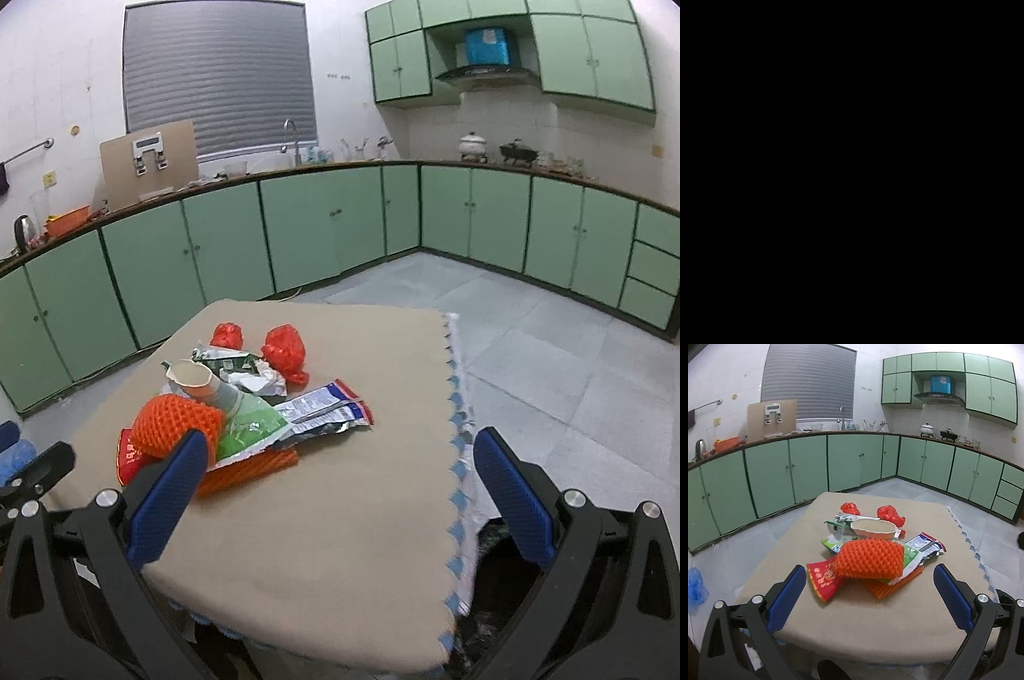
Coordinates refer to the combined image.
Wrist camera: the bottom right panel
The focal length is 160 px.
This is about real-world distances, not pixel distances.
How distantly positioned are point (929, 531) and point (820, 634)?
0.40 meters

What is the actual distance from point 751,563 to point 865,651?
1.08 m

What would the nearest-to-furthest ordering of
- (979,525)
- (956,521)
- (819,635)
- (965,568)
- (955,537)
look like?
(819,635), (965,568), (955,537), (956,521), (979,525)

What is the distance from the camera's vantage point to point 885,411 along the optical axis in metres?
2.50

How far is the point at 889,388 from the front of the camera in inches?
83.12

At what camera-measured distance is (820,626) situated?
20.7 centimetres

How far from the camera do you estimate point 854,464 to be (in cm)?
189.7

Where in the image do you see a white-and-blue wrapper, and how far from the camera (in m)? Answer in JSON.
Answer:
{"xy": [926, 546], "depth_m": 0.343}

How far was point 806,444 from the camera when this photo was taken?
4.613 ft

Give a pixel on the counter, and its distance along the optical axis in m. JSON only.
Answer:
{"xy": [869, 628], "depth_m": 0.205}

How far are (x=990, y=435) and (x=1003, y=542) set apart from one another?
1.65m

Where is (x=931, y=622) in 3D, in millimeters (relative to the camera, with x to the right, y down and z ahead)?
(127, 191, 201)

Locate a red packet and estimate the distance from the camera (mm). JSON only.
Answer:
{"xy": [823, 579], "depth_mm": 269}

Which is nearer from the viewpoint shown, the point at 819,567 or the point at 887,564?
the point at 887,564

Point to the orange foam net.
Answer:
[869,562]

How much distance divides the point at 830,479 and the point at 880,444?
89.3 cm

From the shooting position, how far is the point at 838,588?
0.26 metres

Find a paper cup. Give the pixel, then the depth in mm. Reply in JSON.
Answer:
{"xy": [872, 528], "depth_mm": 281}

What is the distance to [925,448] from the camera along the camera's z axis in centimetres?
203.0

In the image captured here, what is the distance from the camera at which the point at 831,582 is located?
26.1cm

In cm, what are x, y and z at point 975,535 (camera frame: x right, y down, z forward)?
(114.3, 21.1, 118.7)

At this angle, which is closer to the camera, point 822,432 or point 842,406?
point 822,432
